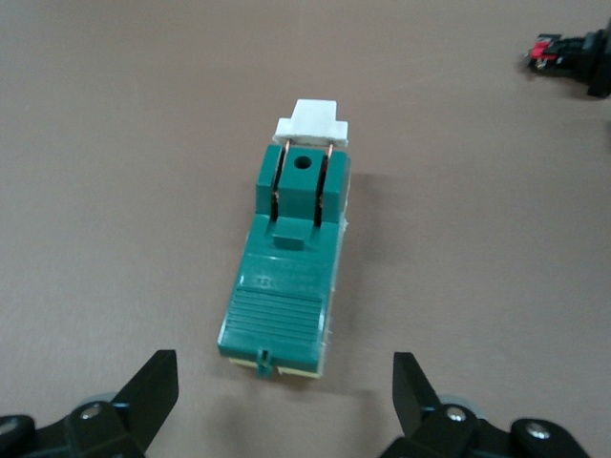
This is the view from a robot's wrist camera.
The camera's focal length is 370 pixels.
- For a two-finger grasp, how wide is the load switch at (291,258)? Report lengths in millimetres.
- about 44 millimetres
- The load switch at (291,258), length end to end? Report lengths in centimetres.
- about 14.0 centimetres
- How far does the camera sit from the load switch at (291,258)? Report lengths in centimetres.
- about 17.2 centimetres
